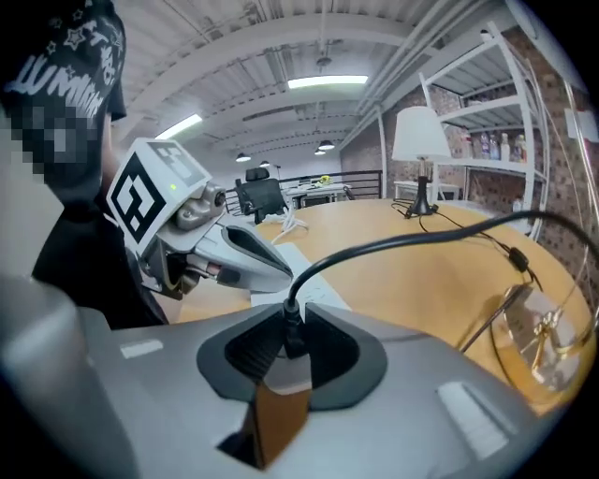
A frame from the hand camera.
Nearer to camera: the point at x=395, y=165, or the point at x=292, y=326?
The point at x=292, y=326.
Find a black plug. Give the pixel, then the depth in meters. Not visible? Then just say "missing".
x=293, y=335, 0.095 meters
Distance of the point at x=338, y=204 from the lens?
0.690 meters.
